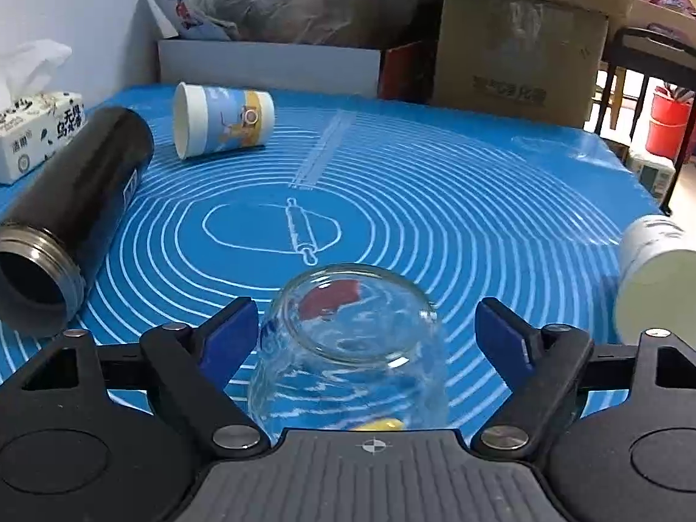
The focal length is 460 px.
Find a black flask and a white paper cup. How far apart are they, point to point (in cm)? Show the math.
Black flask: pixel (42, 255), depth ≈ 17.0 cm
White paper cup: pixel (211, 118), depth ≈ 37.5 cm
Offset in the image plane ≈ 9.8 cm
Depth offset = 37.5 - 17.0 = 20.5 cm
Distance = sqrt(offset in the image plane^2 + depth offset^2) = sqrt(9.8^2 + 20.5^2) = 22.7 cm
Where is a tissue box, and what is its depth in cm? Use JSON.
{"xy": [2, 148], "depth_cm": 30.5}
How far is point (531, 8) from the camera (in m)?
0.568
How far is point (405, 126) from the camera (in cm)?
51.9
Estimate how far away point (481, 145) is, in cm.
48.6
